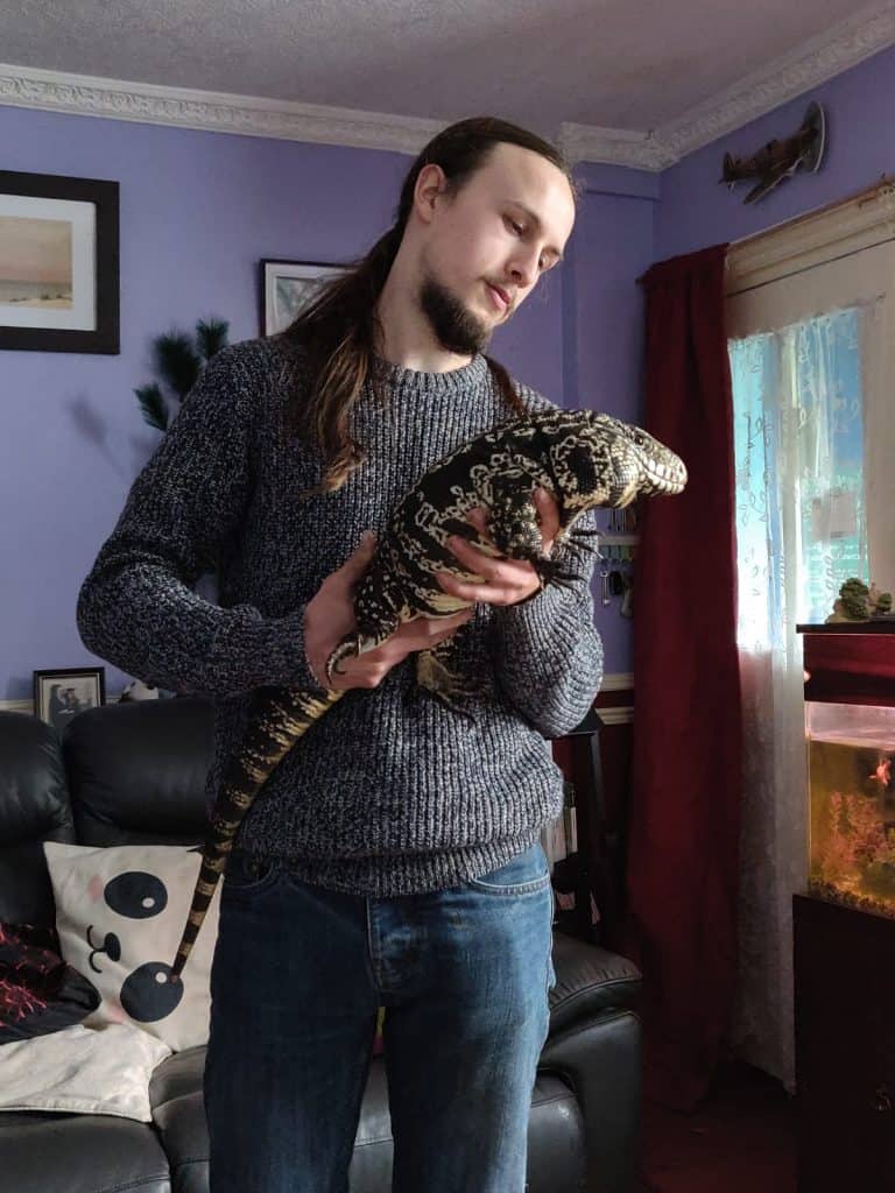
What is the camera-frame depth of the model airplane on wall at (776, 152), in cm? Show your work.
Opposite edges: (720, 183), (827, 120)
Actual size parallel to the image plane ≈ 34.5 cm
Apparent size = sqrt((827 - 720)^2 + (183 - 120)^2) = 124 px
Focal length ≈ 1170 px
Depth = focal length * actual size / apparent size = 1170 * 34.5 / 124 = 325.5 cm
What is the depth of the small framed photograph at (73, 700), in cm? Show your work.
Opposite edges: (33, 696), (105, 696)
Actual size parallel to the image plane ≈ 20.3 cm
Apparent size = 105 - 33 = 72 px
Depth = focal length * actual size / apparent size = 1170 * 20.3 / 72 = 329.9 cm
